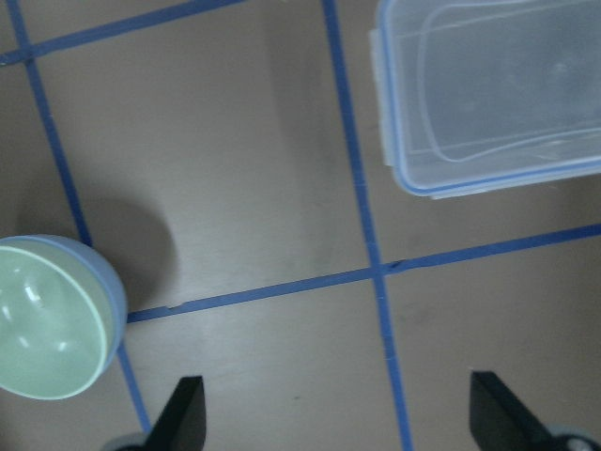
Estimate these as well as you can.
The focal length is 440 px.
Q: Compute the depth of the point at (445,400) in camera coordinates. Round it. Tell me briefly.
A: I'd estimate 0.40m.
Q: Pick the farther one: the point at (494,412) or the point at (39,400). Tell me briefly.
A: The more distant is the point at (39,400).
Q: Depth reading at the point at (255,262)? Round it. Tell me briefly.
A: 0.38m, roughly.
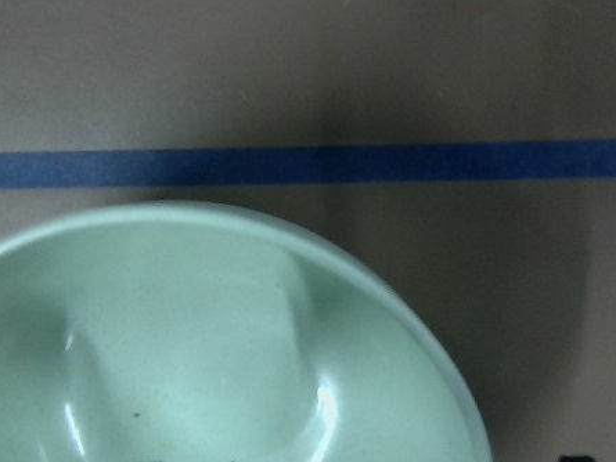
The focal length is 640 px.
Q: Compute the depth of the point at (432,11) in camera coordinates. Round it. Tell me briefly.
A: I'd estimate 0.16m.
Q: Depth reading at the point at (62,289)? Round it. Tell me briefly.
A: 0.17m, roughly.
